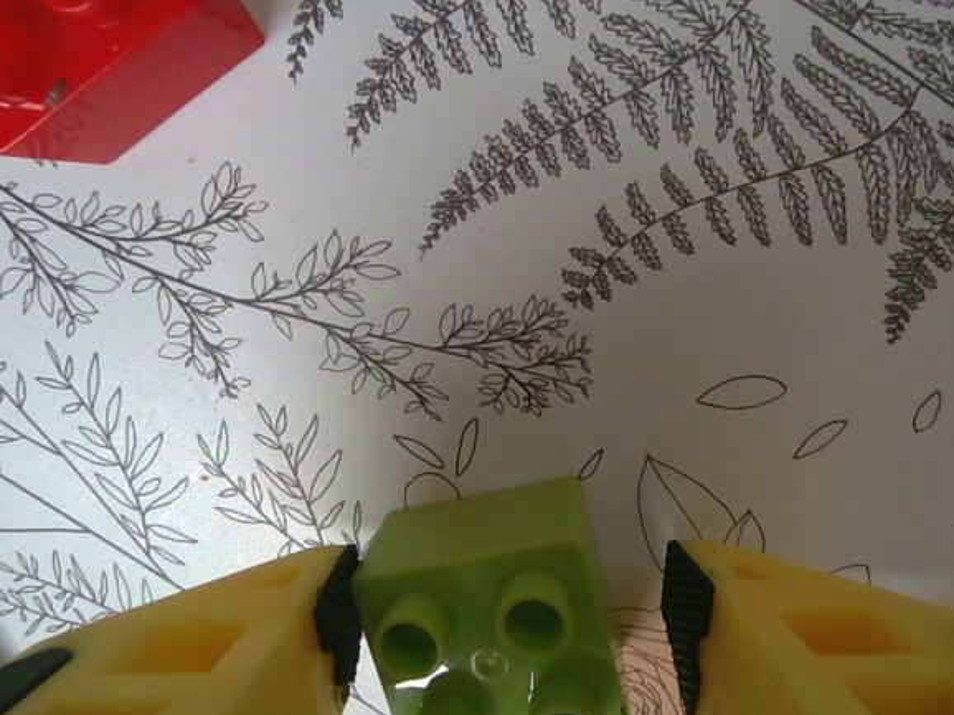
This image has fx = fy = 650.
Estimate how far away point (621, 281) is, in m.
0.092
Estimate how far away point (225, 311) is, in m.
0.098
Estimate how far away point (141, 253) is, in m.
0.098
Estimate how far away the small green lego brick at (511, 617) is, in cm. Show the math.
True size: about 3.0 cm
Edge pixels: (369, 646), (602, 599)
Size in pixels = sqrt((602 - 369)^2 + (646 - 599)^2) = 238 px
Depth = focal length * true size / size in pixels = 650 * 3.0 / 238 = 8.2 cm
